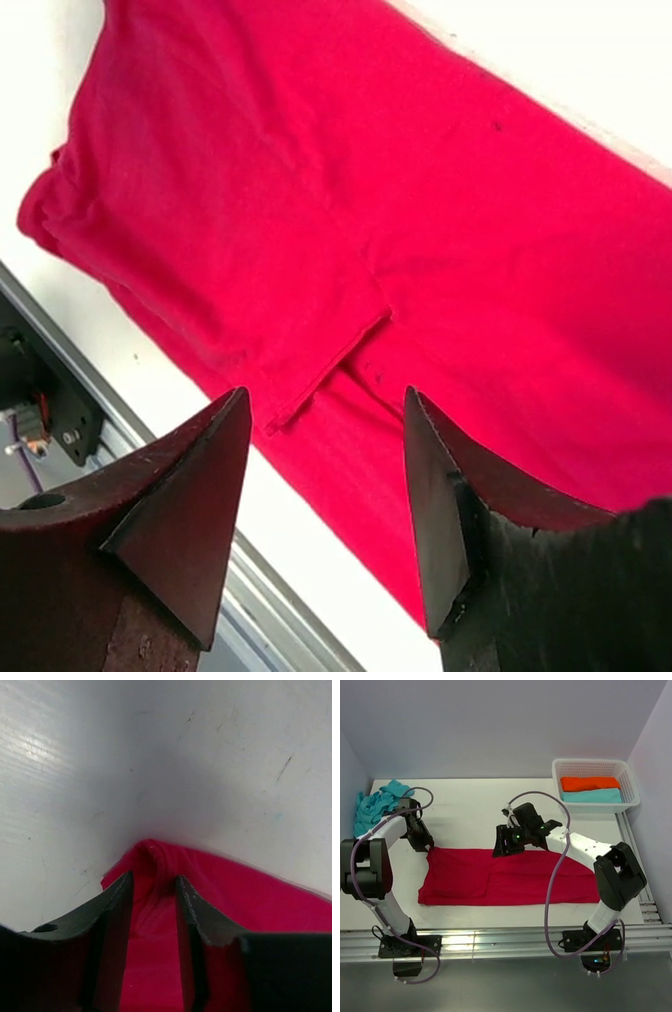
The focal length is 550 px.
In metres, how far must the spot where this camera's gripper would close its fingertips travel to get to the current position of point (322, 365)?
0.12

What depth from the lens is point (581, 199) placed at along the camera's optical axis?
18.8 centimetres

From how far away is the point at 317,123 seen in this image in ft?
0.80

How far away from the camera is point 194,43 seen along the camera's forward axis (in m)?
0.28

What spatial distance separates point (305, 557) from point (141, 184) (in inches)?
9.58

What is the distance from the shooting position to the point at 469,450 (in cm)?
10.1

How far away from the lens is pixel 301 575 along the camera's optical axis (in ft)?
1.12

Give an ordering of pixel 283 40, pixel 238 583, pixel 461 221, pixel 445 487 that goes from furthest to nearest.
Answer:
pixel 238 583, pixel 283 40, pixel 461 221, pixel 445 487

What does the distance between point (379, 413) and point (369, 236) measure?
85 millimetres

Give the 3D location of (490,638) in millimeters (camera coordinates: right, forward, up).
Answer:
(19, 66, -37)

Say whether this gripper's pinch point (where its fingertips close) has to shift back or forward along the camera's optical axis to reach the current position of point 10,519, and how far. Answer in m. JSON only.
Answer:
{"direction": "back", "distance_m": 0.087}

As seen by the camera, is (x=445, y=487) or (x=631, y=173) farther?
(x=631, y=173)

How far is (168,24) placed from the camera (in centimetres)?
28.0

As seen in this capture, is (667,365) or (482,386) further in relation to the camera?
(482,386)

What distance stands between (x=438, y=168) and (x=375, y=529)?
182 mm

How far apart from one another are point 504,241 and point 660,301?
0.06m

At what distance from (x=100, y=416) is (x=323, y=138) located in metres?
0.30

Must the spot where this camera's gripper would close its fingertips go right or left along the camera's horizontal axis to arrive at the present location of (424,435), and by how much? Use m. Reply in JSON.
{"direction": "right", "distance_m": 0.021}

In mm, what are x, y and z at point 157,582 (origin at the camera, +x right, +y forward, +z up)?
(-26, 80, -36)

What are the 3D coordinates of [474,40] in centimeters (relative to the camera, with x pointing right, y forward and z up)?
(5.0, 19.8, 10.8)

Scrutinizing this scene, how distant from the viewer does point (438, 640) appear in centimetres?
9.2

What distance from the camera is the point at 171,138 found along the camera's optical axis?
29.9 centimetres

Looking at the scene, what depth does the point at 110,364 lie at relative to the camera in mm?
410

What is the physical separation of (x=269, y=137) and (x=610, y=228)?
15.6 centimetres

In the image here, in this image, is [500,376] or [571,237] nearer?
[571,237]

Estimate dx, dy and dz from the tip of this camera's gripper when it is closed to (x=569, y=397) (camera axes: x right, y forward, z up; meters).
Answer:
(0.092, 0.060, -0.006)

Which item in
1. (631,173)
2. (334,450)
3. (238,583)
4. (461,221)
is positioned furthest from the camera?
(238,583)
